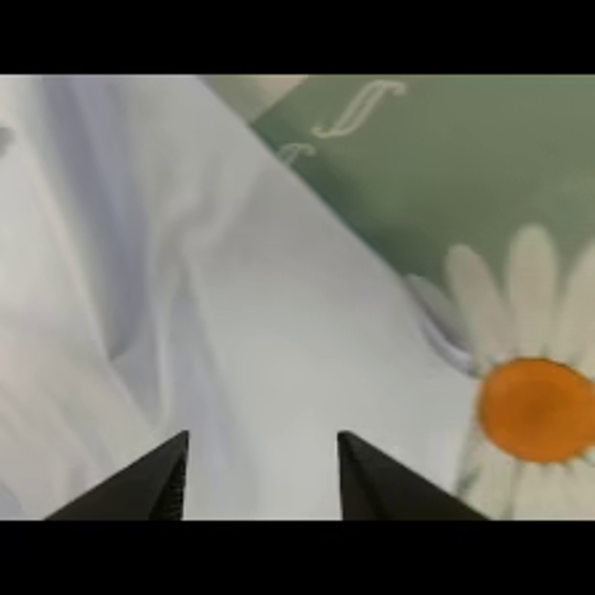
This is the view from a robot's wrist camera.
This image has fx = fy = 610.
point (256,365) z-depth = 0.279 meters
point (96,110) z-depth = 0.276 meters
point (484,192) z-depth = 0.187 meters
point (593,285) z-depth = 0.180 meters
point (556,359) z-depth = 0.194 meters
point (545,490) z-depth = 0.215 meters
